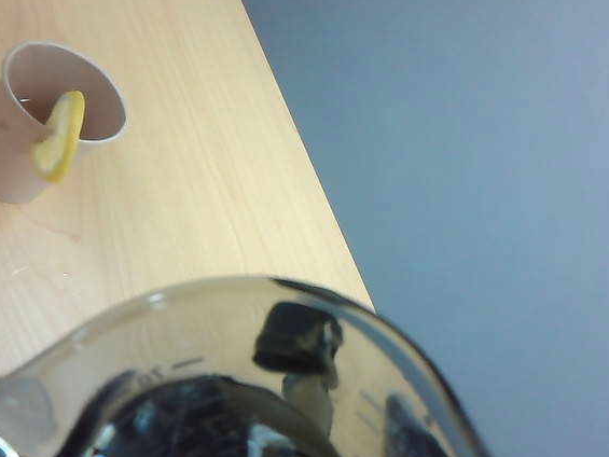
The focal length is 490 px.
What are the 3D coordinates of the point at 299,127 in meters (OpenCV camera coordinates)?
(-0.008, -0.151, 0.728)

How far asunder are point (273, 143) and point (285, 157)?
0.024m

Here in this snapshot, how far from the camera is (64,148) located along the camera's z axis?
0.850 ft

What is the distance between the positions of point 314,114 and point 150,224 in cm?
36.4

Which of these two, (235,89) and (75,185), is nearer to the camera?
(75,185)

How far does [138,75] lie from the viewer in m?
0.504

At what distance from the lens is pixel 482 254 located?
1.996 feet

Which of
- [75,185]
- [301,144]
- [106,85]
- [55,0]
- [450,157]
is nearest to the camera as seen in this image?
[106,85]

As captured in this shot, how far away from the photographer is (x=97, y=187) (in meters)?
0.401

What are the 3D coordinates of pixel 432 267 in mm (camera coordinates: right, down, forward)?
(168, 51, 640)

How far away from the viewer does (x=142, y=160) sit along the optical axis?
0.453 m

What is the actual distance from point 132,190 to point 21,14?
18.0cm

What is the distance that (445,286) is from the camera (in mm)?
634

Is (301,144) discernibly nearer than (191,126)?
No

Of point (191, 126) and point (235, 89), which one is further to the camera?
point (235, 89)

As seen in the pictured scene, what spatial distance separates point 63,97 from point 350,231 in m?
0.471

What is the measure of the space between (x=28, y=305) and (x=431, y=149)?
48.5 cm

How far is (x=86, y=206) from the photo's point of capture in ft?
1.262

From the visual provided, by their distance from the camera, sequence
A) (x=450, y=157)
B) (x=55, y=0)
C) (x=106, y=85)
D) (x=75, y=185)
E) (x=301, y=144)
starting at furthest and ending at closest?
(x=301, y=144) → (x=450, y=157) → (x=55, y=0) → (x=75, y=185) → (x=106, y=85)

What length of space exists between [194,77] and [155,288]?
0.290 m

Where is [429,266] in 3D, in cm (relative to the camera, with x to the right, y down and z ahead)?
(16.4, 5.0, 64.3)

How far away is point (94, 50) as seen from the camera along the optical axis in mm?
473

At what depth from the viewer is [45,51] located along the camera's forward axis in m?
0.304
